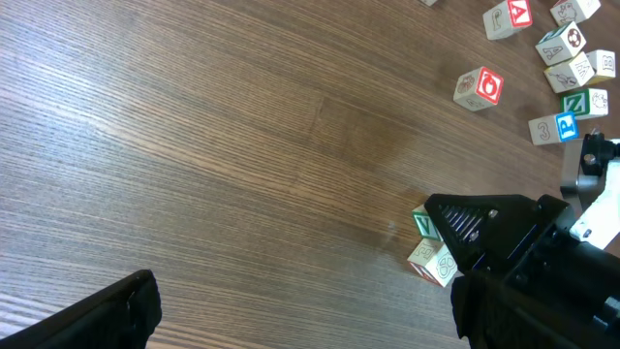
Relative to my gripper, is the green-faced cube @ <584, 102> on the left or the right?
right
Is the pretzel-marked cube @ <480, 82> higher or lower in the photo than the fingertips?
higher
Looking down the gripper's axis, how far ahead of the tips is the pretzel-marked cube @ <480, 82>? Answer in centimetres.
24.2
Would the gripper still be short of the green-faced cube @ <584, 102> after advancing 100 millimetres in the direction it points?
yes
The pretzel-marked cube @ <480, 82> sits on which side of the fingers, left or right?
right
